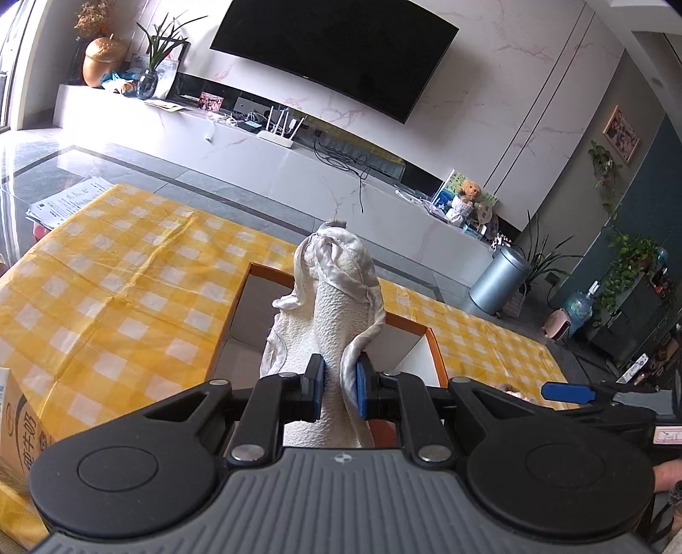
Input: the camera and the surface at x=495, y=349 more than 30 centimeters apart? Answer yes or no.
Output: yes
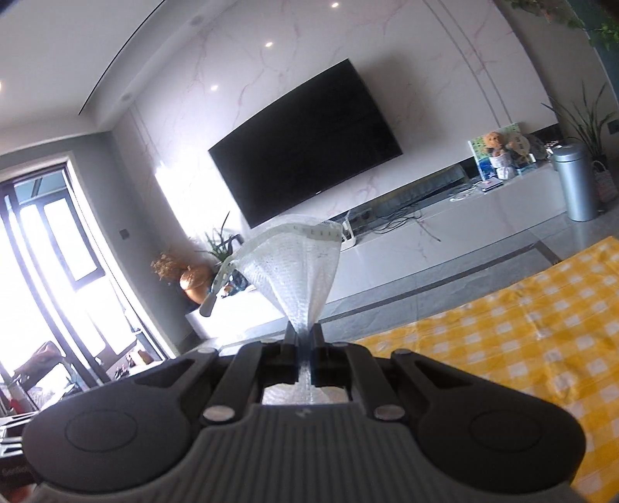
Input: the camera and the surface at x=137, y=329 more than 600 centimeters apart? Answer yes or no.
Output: no
